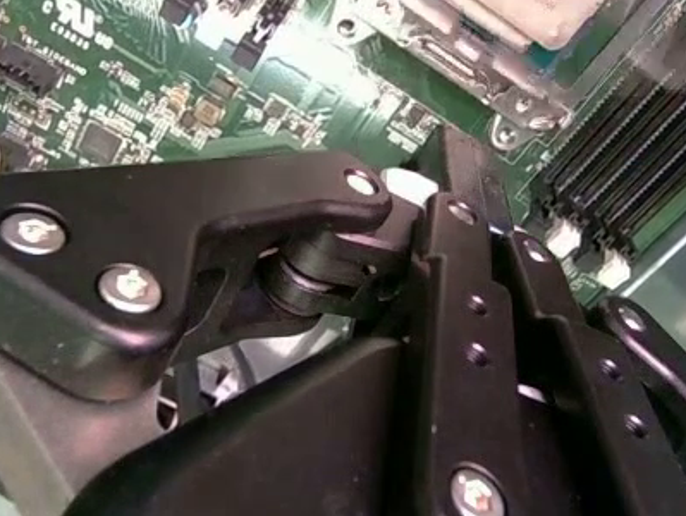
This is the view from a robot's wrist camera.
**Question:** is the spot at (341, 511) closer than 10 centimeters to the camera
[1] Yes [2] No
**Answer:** 1

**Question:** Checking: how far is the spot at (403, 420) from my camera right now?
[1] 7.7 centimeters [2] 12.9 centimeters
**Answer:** 1

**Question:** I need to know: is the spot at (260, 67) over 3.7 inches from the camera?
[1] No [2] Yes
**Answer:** 2

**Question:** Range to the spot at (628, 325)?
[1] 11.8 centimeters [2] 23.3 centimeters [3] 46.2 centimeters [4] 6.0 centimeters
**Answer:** 1

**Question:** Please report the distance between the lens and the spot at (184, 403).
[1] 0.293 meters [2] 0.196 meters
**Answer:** 2

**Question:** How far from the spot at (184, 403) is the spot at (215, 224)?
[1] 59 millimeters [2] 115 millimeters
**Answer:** 2

